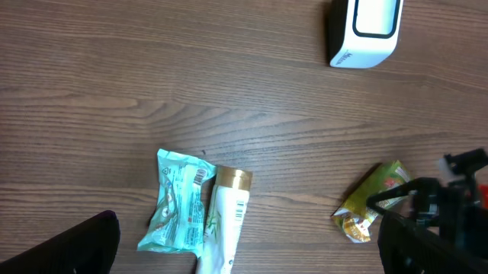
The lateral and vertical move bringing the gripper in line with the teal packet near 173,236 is 8.8 cm left and 17.1 cm down.
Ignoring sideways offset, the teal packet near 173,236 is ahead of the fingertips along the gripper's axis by 14.8 cm.
